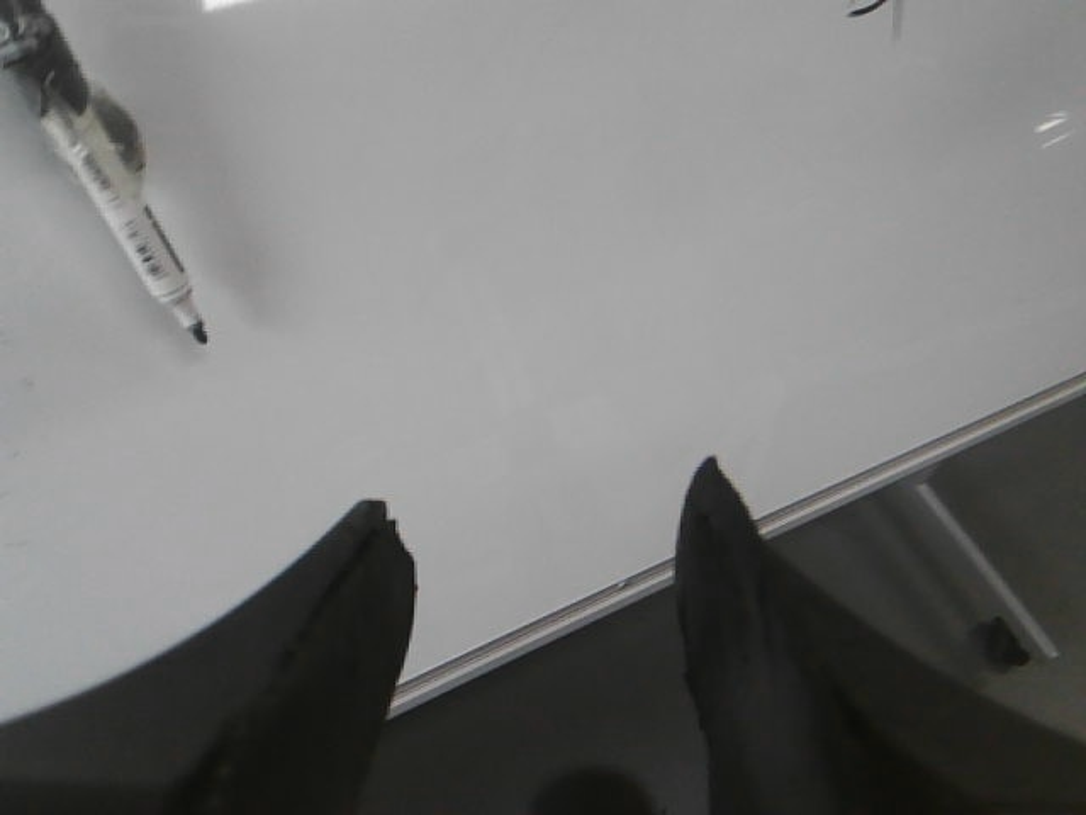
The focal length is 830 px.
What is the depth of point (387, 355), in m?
0.385
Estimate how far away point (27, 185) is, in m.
0.307
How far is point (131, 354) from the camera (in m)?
0.341
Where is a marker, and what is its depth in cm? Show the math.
Pixel: (92, 131)
Edges: (84, 184), (141, 147)
Size in the image = sqrt((141 - 84)^2 + (184 - 147)^2) = 68 px
Actual size: about 2.4 cm
Depth = focal length * actual size / size in the image = 830 * 2.4 / 68 = 29.3 cm
